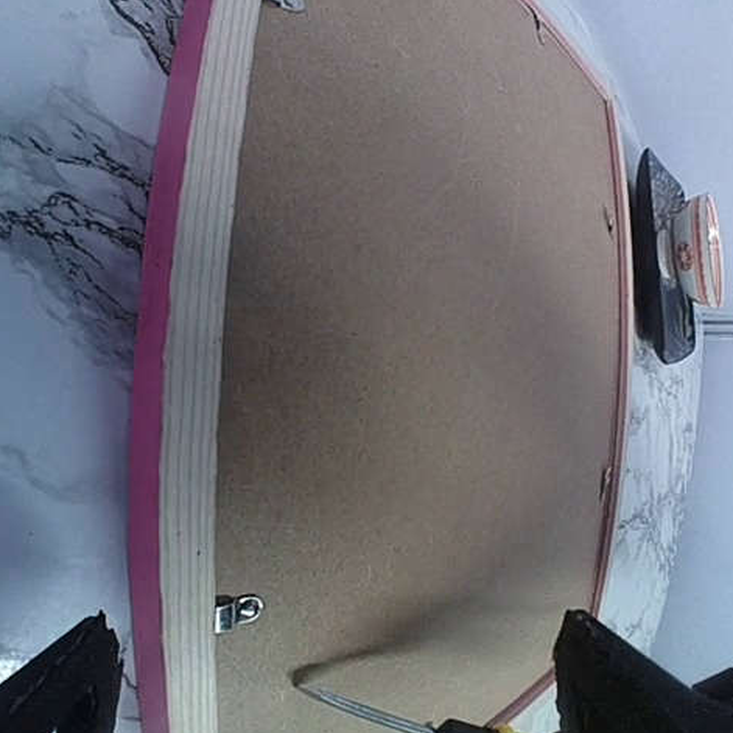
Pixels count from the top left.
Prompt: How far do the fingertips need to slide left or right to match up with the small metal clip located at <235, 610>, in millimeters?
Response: I need to move sideways to line up with the small metal clip located at <235, 610>, and the move is 26 millimeters to the left.

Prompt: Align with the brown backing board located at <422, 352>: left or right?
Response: The brown backing board located at <422, 352> is positioned to the gripper's right.

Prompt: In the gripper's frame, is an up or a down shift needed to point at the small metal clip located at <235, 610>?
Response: To aim directly at the small metal clip located at <235, 610>, the end effector must shift, in its own frame, down.

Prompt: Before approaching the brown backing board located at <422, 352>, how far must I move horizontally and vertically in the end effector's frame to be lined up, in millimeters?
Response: The in-plane displacement from the gripper axis to the brown backing board located at <422, 352> amounts to 30 millimeters to the right and 22 millimeters up.

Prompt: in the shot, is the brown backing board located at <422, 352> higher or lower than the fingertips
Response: In the shot, the brown backing board located at <422, 352> appears higher than the fingertips.

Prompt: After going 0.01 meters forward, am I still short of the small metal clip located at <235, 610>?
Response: yes

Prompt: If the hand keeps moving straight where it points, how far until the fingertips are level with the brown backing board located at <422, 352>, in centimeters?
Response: The approach depth from the fingertips to the brown backing board located at <422, 352> is about 10.1 centimeters.

